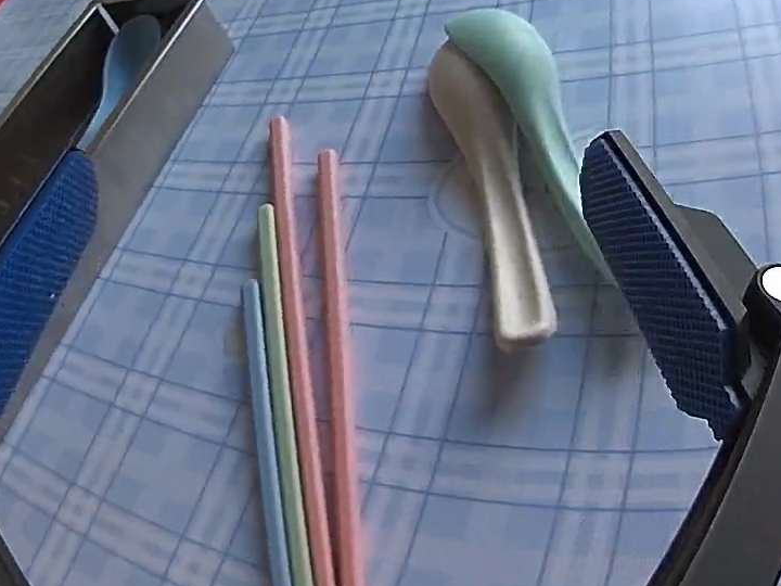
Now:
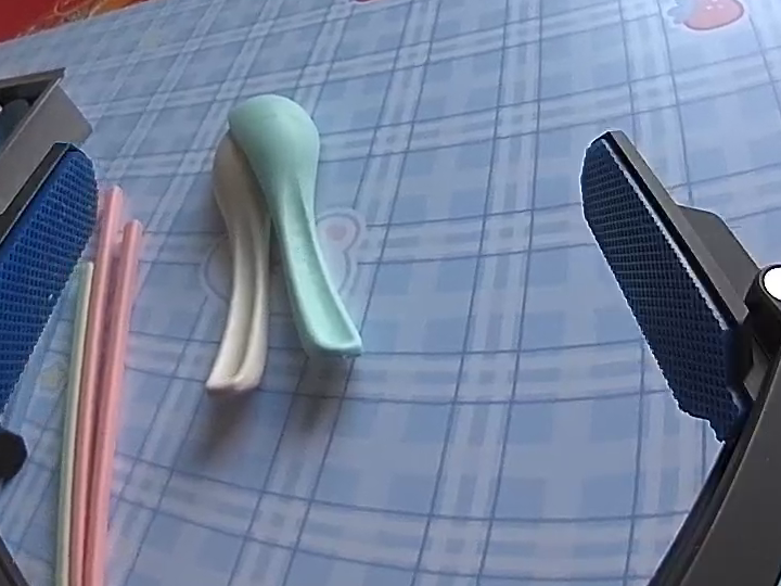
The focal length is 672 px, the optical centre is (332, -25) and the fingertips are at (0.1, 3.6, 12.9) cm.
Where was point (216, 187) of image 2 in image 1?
[428, 110]
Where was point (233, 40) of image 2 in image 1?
out of view
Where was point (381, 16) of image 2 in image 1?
out of view
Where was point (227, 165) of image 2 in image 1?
[455, 84]
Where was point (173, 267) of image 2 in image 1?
[390, 201]
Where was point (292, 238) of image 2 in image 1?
[560, 164]
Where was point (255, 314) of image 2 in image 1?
[526, 253]
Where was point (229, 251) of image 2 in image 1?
[462, 181]
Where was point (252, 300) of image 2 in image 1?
[518, 234]
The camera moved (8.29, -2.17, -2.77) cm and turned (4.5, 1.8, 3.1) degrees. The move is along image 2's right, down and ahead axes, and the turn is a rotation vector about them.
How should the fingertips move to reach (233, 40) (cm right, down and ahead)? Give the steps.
Match in image 1: out of view, so can't triangulate
Estimated depth ≈ 38.6 cm
Right of the camera = (x - centre x) × depth / focal length = (233 - 332) × 38.6 / 672 = -5.7 cm
Down from the camera = (y - centre y) × depth / focal length = (40 - (-25)) × 38.6 / 672 = 3.7 cm
From the fingertips = (right, down, depth) - fingertips = (-5.7, 3.7, 38.6) - (0.1, 3.6, 12.9) = (-5.8, 0.1, 25.7) cm
Between the fingers? no
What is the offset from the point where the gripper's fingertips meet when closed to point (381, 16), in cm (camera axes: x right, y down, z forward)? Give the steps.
Match in image 1: out of view, so can't triangulate
Estimated depth ≈ 33.7 cm
Right of the camera = (x - centre x) × depth / focal length = (381 - 332) × 33.7 / 672 = 2.5 cm
Down from the camera = (y - centre y) × depth / focal length = (16 - (-25)) × 33.7 / 672 = 2.1 cm
From the fingertips = (right, down, depth) - fingertips = (2.5, 2.1, 33.7) - (0.1, 3.6, 12.9) = (2.4, -1.5, 20.8) cm
Between the fingers? no
